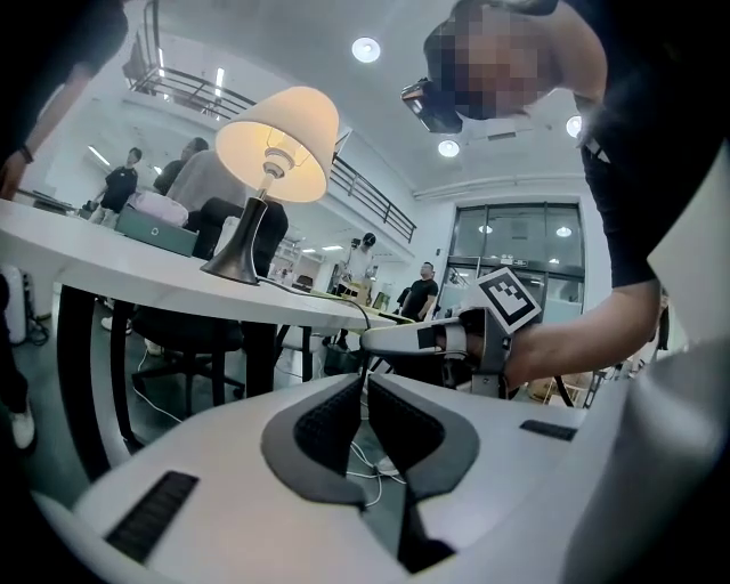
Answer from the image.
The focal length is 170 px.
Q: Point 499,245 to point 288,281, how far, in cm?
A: 496.3cm.
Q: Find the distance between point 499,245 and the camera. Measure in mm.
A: 3714mm.
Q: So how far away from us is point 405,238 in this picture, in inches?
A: 202.1in.
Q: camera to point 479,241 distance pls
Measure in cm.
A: 410.1cm.
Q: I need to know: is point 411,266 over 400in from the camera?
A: No.
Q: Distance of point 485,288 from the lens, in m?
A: 0.154m.
